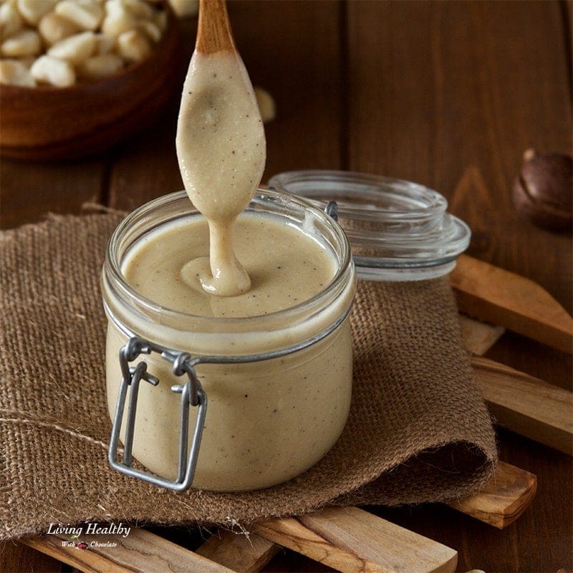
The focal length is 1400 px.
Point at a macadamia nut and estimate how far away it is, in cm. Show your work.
Pixel: (74, 48)
Opposite edges: (49, 55), (94, 41)
Size in pixels = sqrt((94 - 49)**2 + (55 - 41)**2) = 47 px
Actual size ~ 2.2 cm
Depth = focal length * actual size / size in pixels = 1400 * 2.2 / 47 = 65.5 cm
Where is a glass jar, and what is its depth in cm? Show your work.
Pixel: (226, 368)
Opposite edges: (153, 482), (325, 213)
Size in pixels = sqrt((325 - 153)**2 + (482 - 213)**2) = 319 px
Actual size ~ 10.5 cm
Depth = focal length * actual size / size in pixels = 1400 * 10.5 / 319 = 46.1 cm
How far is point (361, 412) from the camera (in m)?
0.51
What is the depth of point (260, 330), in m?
0.44
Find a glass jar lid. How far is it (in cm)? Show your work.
Pixel: (384, 221)
Opposite edges: (281, 172), (456, 257)
Size in pixels = sqrt((456 - 281)**2 + (257 - 172)**2) = 195 px
Actual size ~ 7.7 cm
Depth = focal length * actual size / size in pixels = 1400 * 7.7 / 195 = 55.3 cm
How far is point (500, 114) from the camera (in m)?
0.75
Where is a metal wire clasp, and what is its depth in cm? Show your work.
Pixel: (188, 399)
Opposite edges: (150, 343), (165, 486)
Size in pixels = sqrt((165 - 150)**2 + (486 - 343)**2) = 144 px
Actual size ~ 4.6 cm
Depth = focal length * actual size / size in pixels = 1400 * 4.6 / 144 = 44.7 cm
